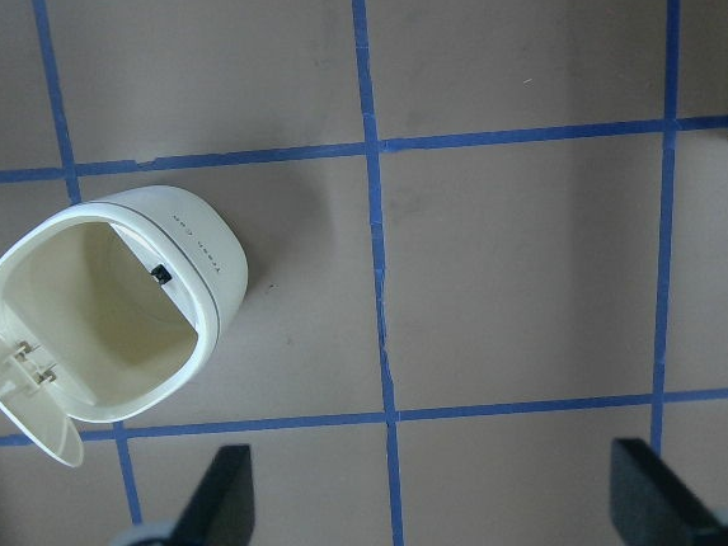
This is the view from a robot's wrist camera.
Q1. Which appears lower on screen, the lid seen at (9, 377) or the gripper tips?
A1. the gripper tips

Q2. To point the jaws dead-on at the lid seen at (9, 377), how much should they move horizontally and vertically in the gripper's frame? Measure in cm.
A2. left by 23.2 cm, down by 3.8 cm

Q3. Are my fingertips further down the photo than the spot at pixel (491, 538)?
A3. no

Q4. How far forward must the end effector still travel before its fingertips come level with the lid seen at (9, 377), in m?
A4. 0.181 m

